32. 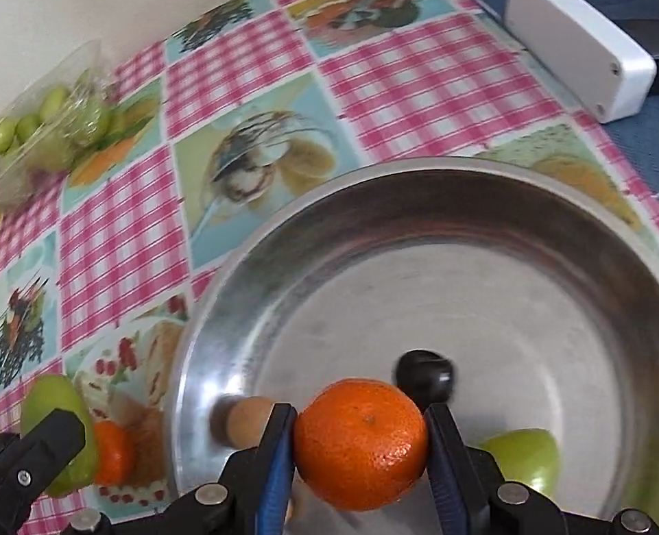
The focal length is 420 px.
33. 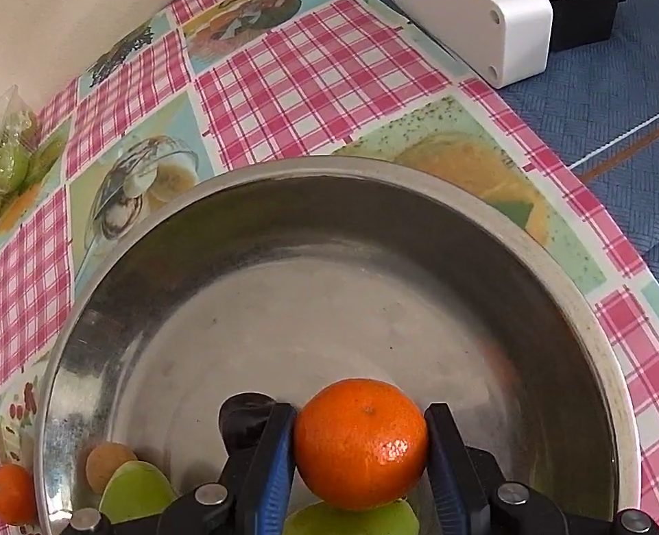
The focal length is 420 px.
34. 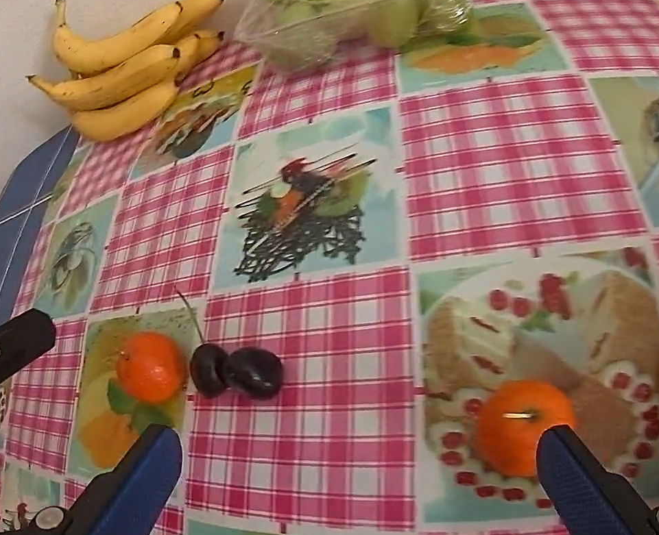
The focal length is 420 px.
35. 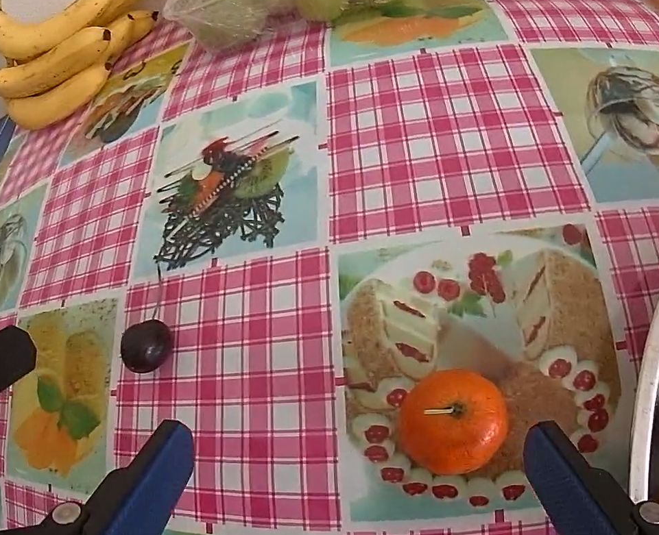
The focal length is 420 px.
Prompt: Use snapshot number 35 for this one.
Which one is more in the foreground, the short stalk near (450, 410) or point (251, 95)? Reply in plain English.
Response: It looks like the short stalk near (450, 410) is nearer.

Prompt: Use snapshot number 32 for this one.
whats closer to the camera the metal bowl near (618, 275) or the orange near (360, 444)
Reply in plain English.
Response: the orange

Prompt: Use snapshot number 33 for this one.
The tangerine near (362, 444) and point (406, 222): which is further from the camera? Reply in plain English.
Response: Point (406, 222), I'd say.

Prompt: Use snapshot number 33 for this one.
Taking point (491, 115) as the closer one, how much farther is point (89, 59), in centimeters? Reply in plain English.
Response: Roughly 19.2 cm farther from the camera.

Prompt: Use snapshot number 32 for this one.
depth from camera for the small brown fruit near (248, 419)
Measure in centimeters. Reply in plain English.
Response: I'd estimate 17.4 cm.

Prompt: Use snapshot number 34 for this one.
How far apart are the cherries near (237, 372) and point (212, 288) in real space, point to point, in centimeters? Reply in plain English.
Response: My estimate is 7.7 cm.

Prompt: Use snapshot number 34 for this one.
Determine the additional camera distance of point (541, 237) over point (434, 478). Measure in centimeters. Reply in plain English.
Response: Around 2.9 cm, I think.

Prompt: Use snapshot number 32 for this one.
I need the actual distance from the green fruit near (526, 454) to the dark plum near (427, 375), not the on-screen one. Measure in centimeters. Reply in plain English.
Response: Roughly 4.9 cm.

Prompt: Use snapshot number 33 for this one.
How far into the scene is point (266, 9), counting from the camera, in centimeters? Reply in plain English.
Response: Around 27.0 cm.

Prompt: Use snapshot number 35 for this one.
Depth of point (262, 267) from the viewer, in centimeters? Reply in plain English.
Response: 19.9 cm from the camera.

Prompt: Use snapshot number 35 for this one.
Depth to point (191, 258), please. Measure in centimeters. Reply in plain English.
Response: Looks like 21.6 cm.

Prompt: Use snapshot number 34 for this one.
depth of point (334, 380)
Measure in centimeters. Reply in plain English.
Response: 19.1 cm from the camera.

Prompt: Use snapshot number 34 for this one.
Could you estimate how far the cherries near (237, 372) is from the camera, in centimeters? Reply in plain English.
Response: 18.6 cm from the camera.

